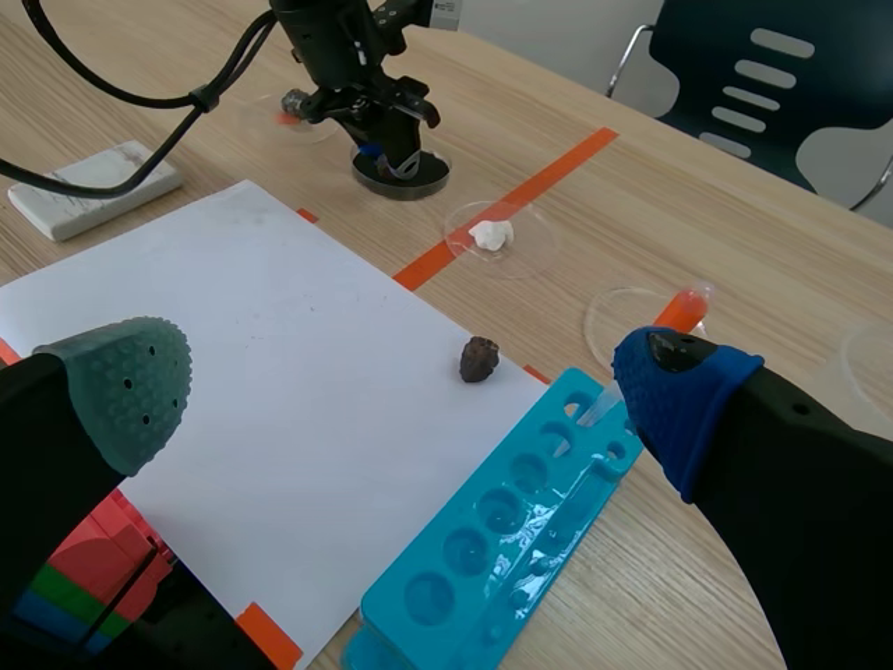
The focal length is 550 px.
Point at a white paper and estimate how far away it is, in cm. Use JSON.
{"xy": [332, 429], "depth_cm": 31.5}
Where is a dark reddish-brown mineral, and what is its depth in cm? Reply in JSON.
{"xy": [479, 362], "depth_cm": 33.6}
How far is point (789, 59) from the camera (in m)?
0.984
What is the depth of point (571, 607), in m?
0.268
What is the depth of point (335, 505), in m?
0.287
